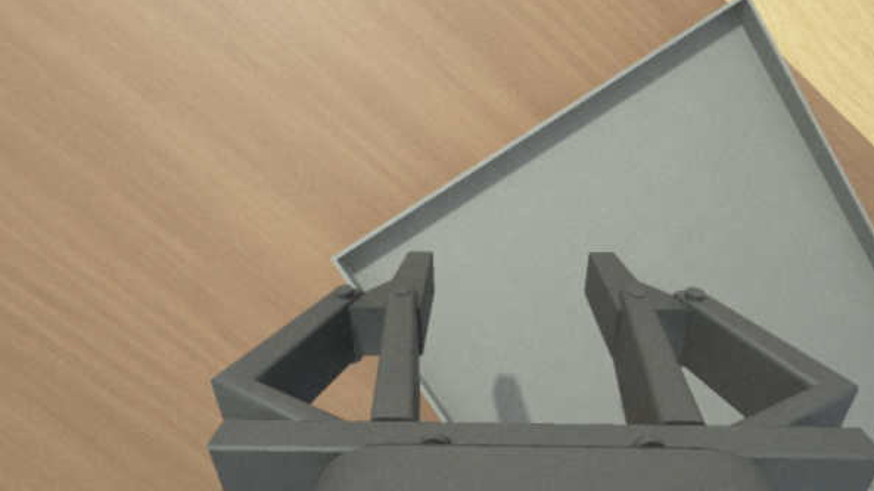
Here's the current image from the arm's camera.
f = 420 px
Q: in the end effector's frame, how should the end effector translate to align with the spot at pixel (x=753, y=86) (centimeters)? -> 13.1cm to the right / 4.8cm up.
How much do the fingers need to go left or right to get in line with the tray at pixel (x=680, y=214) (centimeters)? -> 9.3cm to the right.
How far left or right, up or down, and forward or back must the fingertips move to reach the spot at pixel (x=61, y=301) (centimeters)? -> 19.9cm to the left / 3.9cm down / 3.7cm forward.
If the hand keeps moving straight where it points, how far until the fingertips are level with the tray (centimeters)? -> About 8.2cm.
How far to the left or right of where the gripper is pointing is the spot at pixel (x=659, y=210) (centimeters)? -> 8.2cm to the right.
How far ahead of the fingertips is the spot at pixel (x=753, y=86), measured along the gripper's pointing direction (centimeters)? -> About 11.0cm.
